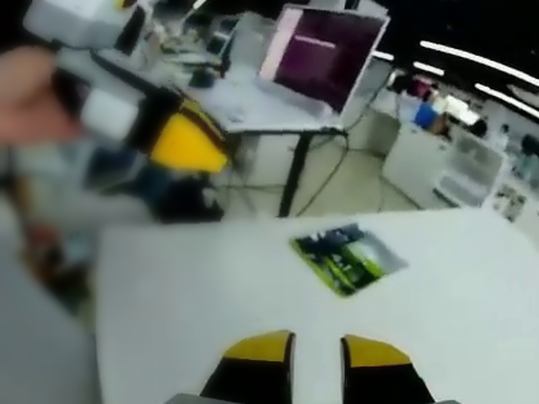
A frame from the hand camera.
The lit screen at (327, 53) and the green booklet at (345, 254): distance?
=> 16.7 inches
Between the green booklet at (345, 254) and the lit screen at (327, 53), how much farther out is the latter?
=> 5.5 inches
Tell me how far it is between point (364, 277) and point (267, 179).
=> 69.3 inches
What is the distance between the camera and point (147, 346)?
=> 8.2 inches
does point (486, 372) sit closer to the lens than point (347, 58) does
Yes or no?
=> Yes
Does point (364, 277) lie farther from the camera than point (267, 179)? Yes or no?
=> No
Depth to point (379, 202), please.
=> 95.9 inches
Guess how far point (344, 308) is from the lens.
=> 11.6 inches
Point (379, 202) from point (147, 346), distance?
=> 98.7 inches
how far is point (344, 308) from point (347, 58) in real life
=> 18.1 inches
